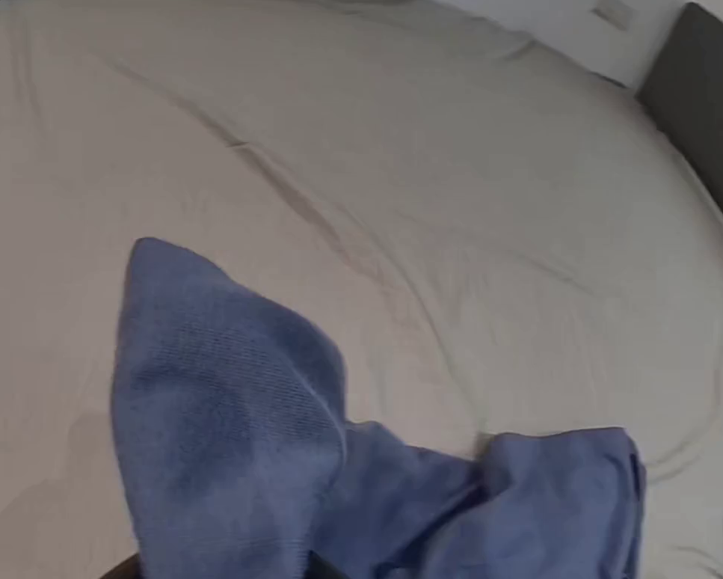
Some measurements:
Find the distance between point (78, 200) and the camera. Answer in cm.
32.3
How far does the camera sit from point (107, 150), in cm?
36.9
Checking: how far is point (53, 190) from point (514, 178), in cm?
55.2
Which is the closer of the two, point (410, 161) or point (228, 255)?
point (228, 255)
